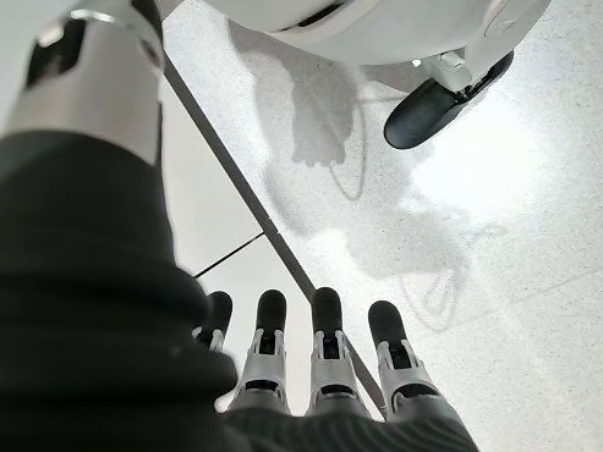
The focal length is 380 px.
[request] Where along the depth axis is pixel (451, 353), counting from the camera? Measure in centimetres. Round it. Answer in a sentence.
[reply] The distance from the camera to pixel (451, 353) is 62 cm.
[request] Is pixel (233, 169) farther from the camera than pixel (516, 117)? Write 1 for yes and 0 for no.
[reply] 1
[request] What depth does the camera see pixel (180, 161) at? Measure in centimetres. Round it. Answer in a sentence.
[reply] Judging by eye, pixel (180, 161) is 49 cm from the camera.
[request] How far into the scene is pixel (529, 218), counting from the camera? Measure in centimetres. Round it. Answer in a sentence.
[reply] The depth of pixel (529, 218) is 55 cm.
